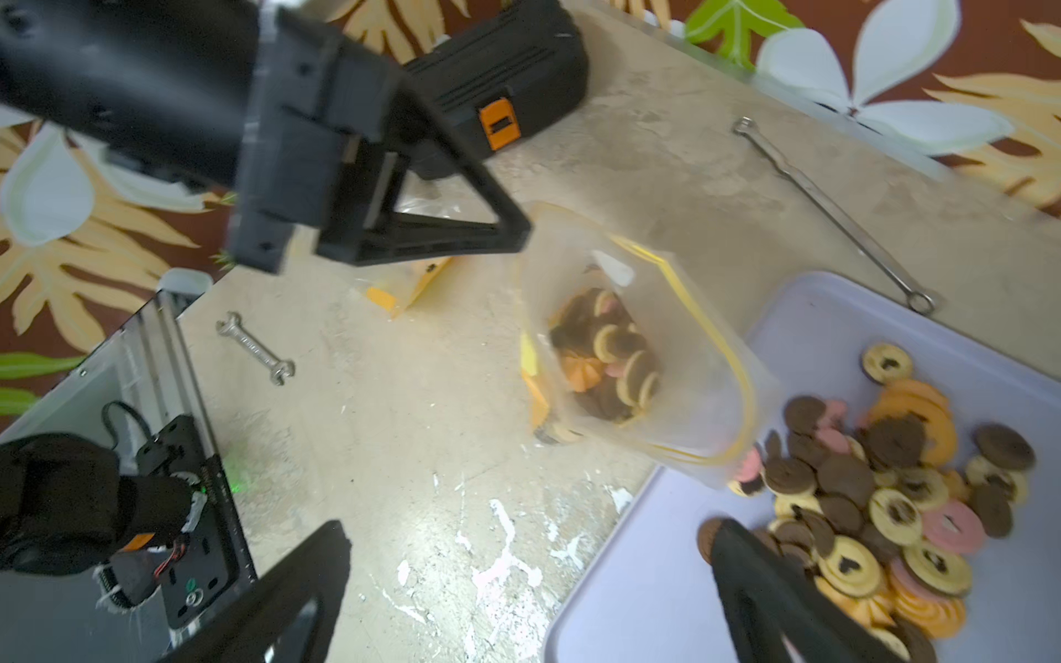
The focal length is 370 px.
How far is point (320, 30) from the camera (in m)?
0.092
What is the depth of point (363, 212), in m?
0.134
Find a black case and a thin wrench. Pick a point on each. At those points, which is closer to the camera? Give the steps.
Black case: at (521, 61), depth ~ 41.8 cm
Thin wrench: at (919, 302), depth ~ 29.4 cm
Depths: 29.4 < 41.8
Closer: thin wrench
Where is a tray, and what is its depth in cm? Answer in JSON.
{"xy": [642, 609], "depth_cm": 27.5}
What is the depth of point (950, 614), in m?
0.227
